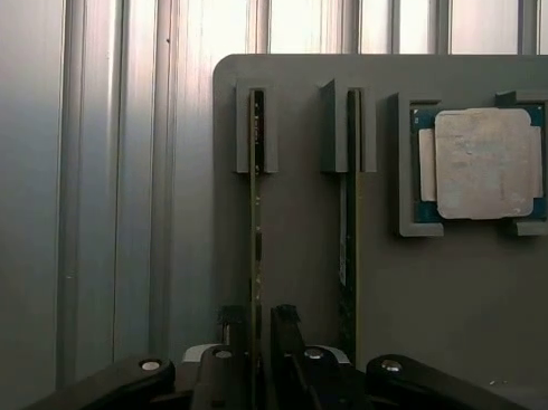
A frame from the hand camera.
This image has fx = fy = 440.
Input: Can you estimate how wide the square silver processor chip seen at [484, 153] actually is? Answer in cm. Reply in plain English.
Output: I'd say 4.0 centimetres.
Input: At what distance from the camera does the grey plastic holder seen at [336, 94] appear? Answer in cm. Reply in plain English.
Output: Around 16.2 centimetres.
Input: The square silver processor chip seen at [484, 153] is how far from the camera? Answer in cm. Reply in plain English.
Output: About 17.1 centimetres from the camera.
